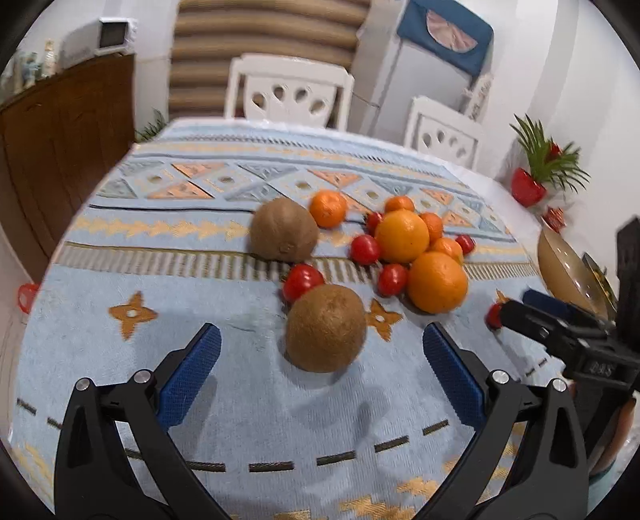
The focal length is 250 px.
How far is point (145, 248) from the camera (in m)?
0.19
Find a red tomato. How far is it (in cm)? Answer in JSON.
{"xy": [303, 277], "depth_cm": 17.7}
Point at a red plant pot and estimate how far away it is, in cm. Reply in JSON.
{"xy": [527, 192], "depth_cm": 63.4}
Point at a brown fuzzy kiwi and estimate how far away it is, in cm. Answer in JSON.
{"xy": [327, 322], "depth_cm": 12.5}
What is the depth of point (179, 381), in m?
0.07
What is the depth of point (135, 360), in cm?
12.1
